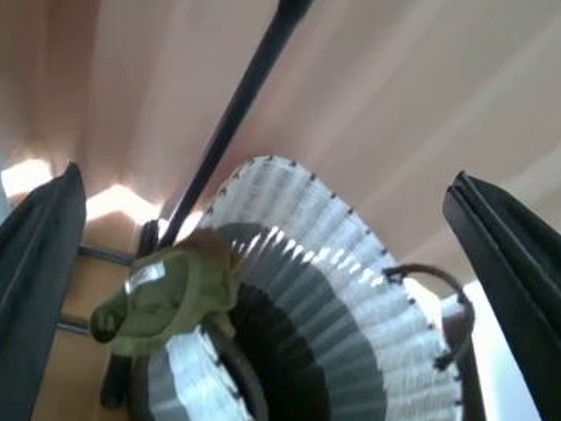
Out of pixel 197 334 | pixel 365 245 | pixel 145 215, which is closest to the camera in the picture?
pixel 197 334

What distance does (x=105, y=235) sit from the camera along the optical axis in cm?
101.6

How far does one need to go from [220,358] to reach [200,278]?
89mm

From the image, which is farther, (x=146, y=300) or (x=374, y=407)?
(x=374, y=407)

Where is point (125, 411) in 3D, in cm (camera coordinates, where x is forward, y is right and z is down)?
(85.1, -27.2, 35.2)

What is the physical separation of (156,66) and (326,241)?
0.39m

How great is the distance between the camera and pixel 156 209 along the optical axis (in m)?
1.09

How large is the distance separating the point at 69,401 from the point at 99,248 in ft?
1.02

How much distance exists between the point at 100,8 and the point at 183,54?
140 millimetres

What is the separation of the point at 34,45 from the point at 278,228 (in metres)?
0.47

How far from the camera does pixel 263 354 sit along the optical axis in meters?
0.99

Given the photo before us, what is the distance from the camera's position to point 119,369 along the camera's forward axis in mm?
846

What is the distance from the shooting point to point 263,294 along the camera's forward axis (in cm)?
96.0

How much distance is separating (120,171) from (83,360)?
0.39 m

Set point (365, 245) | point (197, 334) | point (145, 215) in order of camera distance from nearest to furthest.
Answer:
point (197, 334), point (365, 245), point (145, 215)

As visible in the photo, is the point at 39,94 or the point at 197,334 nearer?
the point at 197,334

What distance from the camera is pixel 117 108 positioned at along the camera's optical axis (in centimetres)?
86.7

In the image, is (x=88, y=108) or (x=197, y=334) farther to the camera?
(x=88, y=108)

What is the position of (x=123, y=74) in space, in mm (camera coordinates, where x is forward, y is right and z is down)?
(803, -258, -225)

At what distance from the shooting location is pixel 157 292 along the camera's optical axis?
1.743 ft

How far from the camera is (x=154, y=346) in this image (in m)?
0.56

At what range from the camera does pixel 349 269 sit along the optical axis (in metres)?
0.77

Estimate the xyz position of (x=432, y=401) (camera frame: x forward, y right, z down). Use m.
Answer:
(0.696, 0.205, 0.259)
